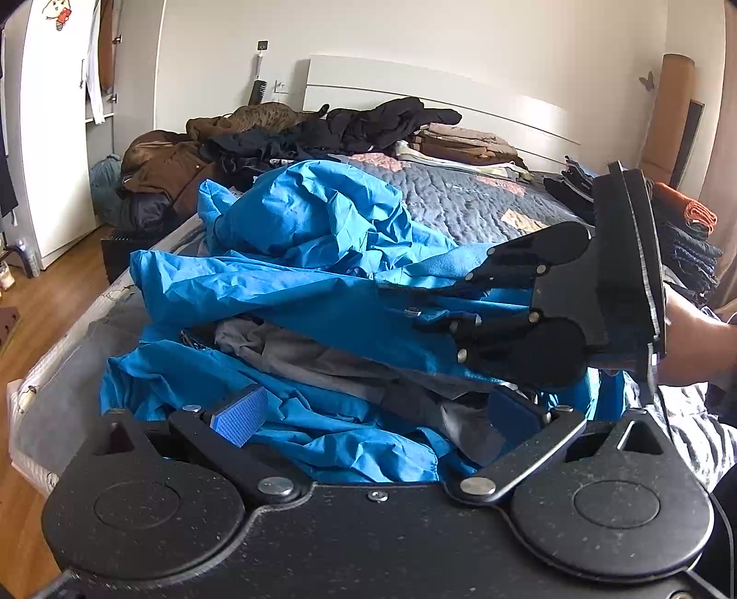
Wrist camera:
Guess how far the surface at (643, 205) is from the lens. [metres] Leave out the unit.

0.12

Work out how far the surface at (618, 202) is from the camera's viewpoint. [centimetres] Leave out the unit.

12

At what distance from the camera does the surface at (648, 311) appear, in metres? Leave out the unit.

0.12

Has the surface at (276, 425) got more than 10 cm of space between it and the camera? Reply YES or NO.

YES

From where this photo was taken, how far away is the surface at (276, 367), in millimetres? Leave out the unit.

287

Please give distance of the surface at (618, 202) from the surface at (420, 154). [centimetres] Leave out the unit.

146

